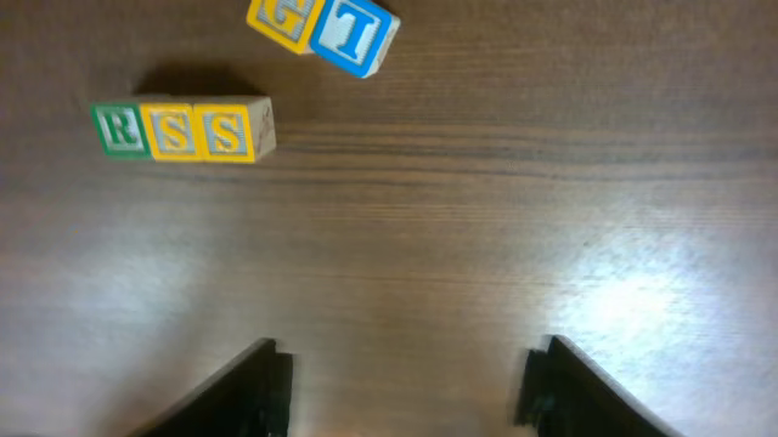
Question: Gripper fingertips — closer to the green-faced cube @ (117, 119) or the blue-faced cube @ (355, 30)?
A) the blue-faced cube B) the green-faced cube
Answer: A

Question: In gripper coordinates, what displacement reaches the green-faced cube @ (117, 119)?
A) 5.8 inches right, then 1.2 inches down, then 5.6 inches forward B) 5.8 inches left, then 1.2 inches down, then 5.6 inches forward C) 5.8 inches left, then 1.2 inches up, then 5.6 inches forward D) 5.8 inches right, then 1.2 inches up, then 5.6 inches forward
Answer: C

